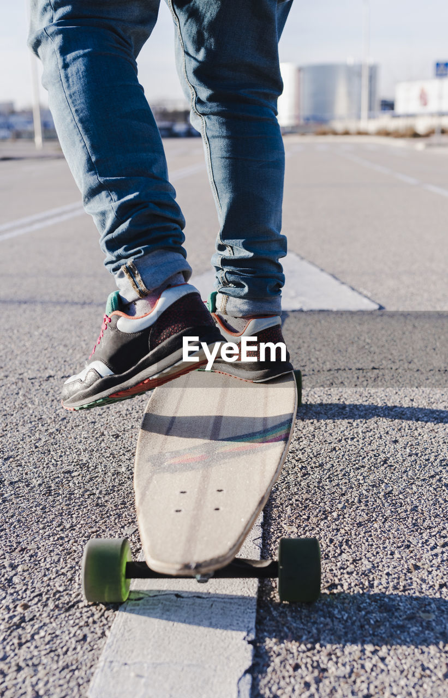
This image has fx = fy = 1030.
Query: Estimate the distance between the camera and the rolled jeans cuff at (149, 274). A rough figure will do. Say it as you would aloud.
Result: One hundred forty-four centimetres
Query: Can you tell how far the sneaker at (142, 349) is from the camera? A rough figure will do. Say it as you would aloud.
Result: One hundred forty-six centimetres
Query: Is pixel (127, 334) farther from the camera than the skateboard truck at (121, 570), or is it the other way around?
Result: Pixel (127, 334)
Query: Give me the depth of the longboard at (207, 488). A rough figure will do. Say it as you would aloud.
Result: One hundred thirty-one centimetres
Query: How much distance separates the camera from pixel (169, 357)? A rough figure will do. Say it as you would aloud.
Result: One hundred forty-four centimetres
